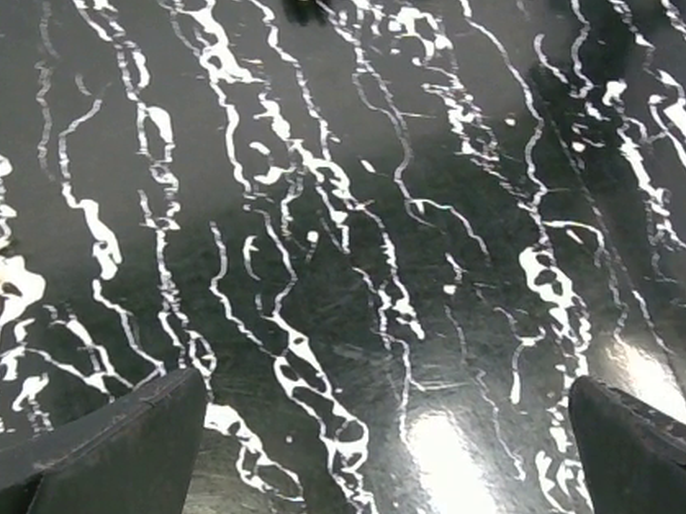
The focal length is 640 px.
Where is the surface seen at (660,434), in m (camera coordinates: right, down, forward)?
(0.053, 0.029, 0.100)

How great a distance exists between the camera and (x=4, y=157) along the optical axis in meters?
0.411

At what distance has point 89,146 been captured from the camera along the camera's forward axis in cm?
41.5

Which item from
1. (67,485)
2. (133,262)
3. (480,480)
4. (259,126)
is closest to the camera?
(67,485)

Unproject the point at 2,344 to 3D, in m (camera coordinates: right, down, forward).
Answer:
(-0.193, 0.050, 0.374)

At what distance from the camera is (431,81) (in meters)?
0.438

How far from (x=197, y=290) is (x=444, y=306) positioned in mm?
149

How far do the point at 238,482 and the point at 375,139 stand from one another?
22.8 cm

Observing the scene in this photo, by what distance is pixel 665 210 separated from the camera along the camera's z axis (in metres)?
0.413

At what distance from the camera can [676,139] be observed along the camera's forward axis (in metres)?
0.430

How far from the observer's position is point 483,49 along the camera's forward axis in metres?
0.447

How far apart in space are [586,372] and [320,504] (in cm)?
17.9

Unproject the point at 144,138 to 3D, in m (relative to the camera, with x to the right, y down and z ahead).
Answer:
(-0.123, -0.073, 0.418)

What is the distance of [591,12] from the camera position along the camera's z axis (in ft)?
1.513

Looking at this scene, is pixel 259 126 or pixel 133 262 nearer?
pixel 133 262

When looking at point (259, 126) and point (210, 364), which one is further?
point (259, 126)

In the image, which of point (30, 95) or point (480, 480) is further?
point (30, 95)

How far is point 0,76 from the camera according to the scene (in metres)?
0.429

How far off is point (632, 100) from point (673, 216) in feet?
0.290

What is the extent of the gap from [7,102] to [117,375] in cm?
19.0

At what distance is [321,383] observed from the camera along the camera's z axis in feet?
1.218

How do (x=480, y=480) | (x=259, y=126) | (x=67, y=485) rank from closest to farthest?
(x=67, y=485) < (x=480, y=480) < (x=259, y=126)

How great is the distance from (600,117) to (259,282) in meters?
0.256
